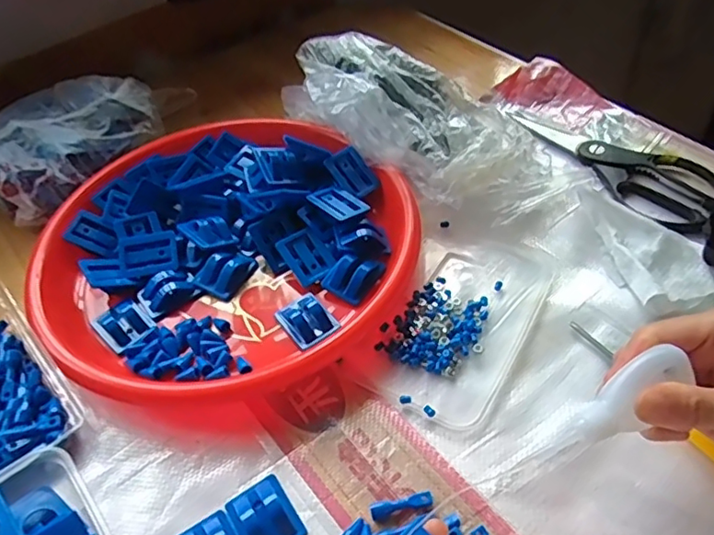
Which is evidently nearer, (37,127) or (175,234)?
(175,234)

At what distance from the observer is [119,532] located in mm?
357

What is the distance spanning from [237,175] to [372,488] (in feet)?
0.98

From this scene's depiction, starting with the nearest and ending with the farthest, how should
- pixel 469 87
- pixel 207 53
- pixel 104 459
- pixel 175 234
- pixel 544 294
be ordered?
pixel 104 459, pixel 544 294, pixel 175 234, pixel 469 87, pixel 207 53

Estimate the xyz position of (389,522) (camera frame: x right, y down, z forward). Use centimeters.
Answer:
(1.9, 15.0, 34.1)

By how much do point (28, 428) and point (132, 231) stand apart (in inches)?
7.02

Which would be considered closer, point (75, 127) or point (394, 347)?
point (394, 347)

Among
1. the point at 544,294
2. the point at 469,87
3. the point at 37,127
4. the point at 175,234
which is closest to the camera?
the point at 544,294

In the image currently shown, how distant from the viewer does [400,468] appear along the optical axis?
36.2 cm

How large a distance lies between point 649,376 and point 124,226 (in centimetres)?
41.5

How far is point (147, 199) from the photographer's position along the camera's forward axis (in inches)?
20.24

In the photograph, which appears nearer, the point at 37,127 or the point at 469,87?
the point at 37,127

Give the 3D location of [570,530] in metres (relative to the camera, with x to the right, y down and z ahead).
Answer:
(0.122, 0.151, 0.328)

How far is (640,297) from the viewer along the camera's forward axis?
416 millimetres

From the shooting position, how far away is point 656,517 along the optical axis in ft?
1.08

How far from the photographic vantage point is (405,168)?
0.50 meters

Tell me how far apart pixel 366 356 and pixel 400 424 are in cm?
5.8

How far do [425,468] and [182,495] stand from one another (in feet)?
0.50

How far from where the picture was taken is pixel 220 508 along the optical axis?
35.7 centimetres

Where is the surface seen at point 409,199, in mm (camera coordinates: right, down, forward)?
(45, -57, 486)

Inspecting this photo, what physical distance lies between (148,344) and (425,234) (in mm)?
239

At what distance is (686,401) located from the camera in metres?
0.26

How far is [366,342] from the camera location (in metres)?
0.42
